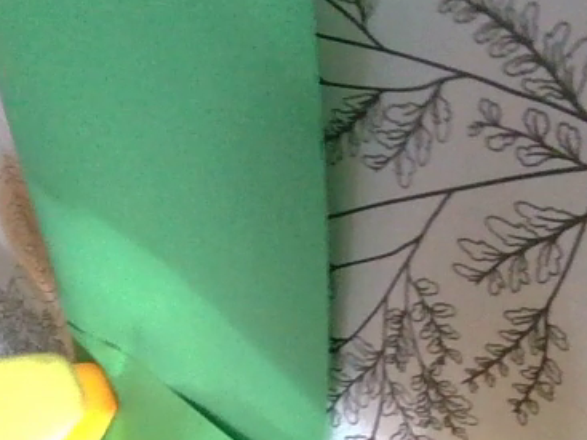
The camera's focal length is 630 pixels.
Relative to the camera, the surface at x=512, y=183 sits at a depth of 73 millimeters.
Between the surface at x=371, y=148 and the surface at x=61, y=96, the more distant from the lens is the surface at x=61, y=96.
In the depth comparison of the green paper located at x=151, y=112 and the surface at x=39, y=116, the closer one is the green paper located at x=151, y=112.
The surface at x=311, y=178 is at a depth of 94 millimeters.
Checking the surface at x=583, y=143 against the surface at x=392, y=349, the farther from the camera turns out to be the surface at x=392, y=349.
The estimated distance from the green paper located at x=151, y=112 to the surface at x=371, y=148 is 46 millimeters.
